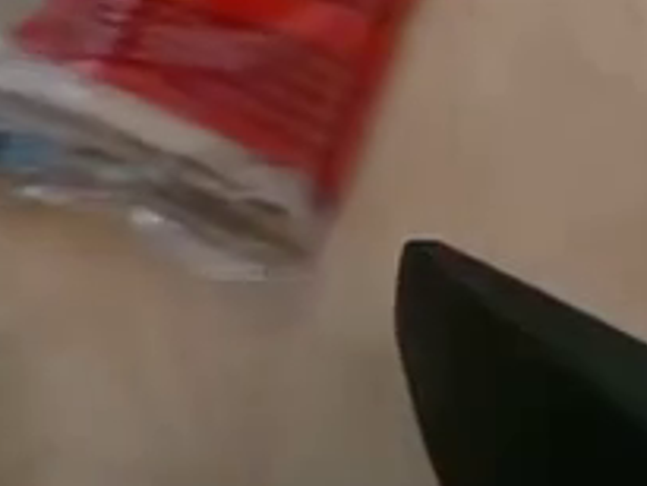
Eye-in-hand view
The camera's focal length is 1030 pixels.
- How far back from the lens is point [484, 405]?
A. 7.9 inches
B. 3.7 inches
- B
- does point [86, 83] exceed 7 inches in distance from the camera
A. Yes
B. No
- B
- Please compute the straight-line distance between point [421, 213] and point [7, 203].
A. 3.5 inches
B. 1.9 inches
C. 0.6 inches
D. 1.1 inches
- B
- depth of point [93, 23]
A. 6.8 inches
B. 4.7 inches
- B
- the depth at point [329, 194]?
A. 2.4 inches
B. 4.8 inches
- B
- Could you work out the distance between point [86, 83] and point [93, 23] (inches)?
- 0.3 inches.
